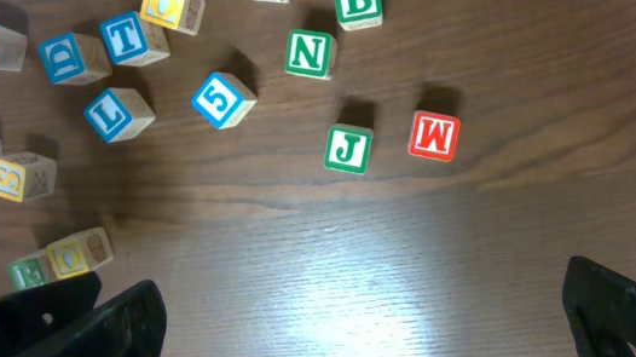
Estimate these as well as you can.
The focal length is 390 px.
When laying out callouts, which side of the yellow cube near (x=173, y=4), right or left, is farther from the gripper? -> left
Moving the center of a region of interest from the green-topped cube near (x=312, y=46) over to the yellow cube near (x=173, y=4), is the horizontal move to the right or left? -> left
